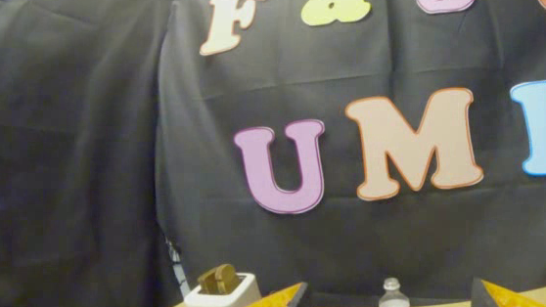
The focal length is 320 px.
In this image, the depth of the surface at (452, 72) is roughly 83.3 centimetres.
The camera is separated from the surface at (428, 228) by 79.3 centimetres.
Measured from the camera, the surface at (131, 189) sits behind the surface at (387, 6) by 24.3 centimetres.
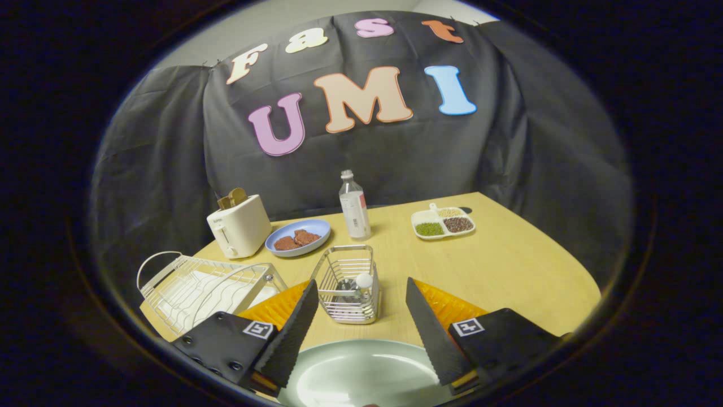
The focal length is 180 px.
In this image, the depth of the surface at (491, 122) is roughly 58.5 centimetres.
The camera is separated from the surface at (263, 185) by 82.6 centimetres.
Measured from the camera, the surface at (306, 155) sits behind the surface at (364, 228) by 27.6 centimetres.
